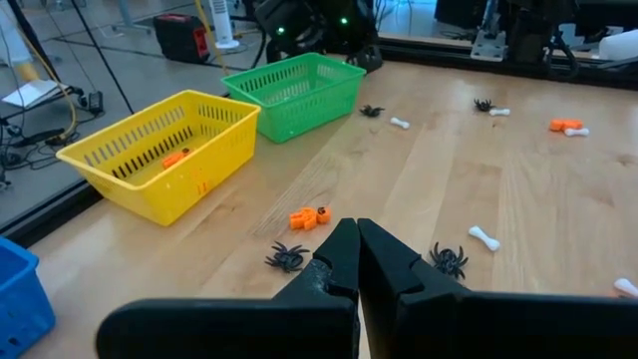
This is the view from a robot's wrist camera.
> Give an estimate of the distance between the yellow basket at (x=202, y=123) and the green bin at (x=309, y=106). [cm] A rough figure will do.
13 cm
> How broad is the yellow basket (cm)? A rough figure will do.
16 cm
> I'd like the distance from the camera to the yellow basket. [cm] A rough figure will do.
38 cm
> How far apart are the white bone at (x=477, y=233) and the black spider at (x=449, y=262) in real space, point to point (cm)? A rough figure will do.
4 cm
> Which one is less deep in the scene, the white bone at (x=477, y=233) or the green bin?
the white bone
